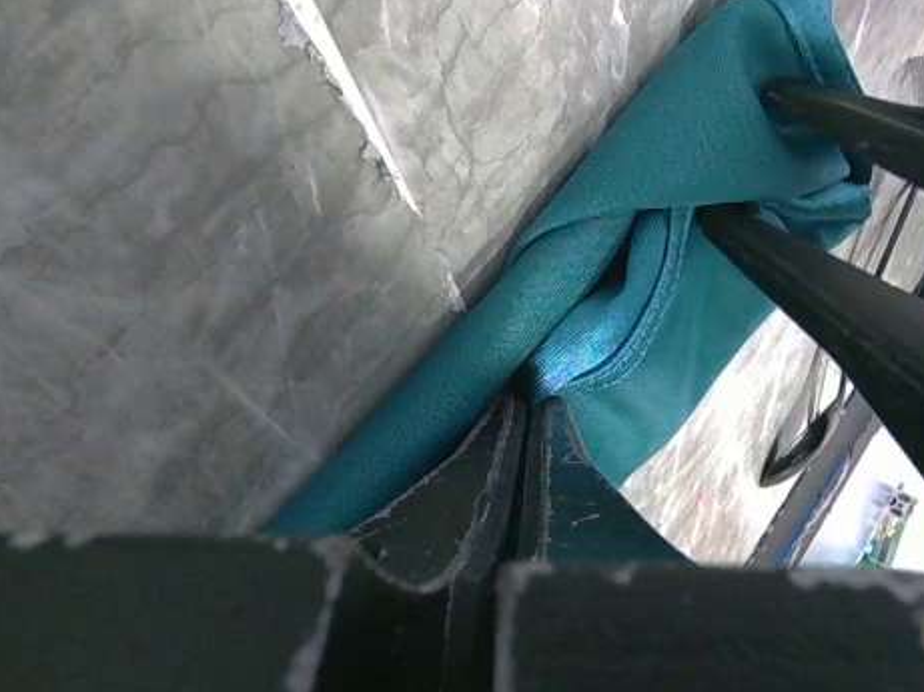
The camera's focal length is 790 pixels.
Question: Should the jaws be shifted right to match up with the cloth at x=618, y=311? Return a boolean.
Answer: true

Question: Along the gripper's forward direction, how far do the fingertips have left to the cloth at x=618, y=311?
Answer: Looks like 0.5 inches.

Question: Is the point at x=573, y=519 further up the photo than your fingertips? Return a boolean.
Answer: False.

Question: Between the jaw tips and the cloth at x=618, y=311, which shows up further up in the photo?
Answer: The cloth at x=618, y=311 is further up in the photo.

